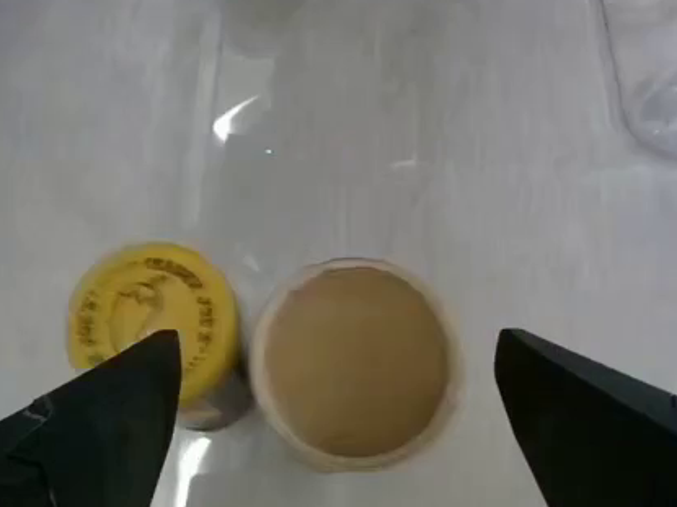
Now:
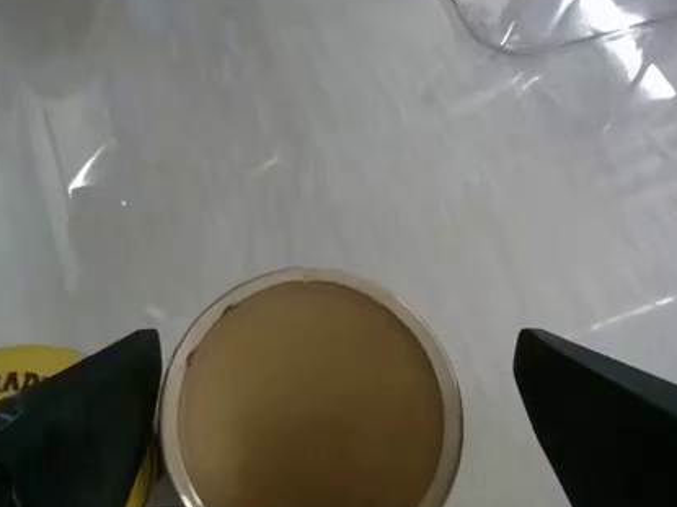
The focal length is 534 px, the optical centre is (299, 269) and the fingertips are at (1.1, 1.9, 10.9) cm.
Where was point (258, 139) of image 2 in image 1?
[397, 143]
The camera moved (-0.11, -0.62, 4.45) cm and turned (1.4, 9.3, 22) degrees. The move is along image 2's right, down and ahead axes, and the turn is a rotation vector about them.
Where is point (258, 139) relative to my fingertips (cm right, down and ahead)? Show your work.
Match in image 1: (397, 143)
Lens distortion: small
With the camera's turn undone = (397, 143) rotated by (-1.4, -9.3, -22) degrees = (260, 147)
Disparity in y = 147 - 139 = 8 px, too small to triangulate
Estimated depth ~ 25.5 cm
Right of the camera = (x - centre x) * depth / focal length = (258 - 299) * 25.5 / 534 = -2.0 cm
Down from the camera = (y - centre y) * depth / focal length = (139 - 269) * 25.5 / 534 = -6.2 cm
Offset = (right, down, depth) - fingertips = (-2.0, -6.2, 25.5) - (1.1, 1.9, 10.9) = (-3.1, -8.1, 14.6) cm
Is that point where the fingertips would close? no
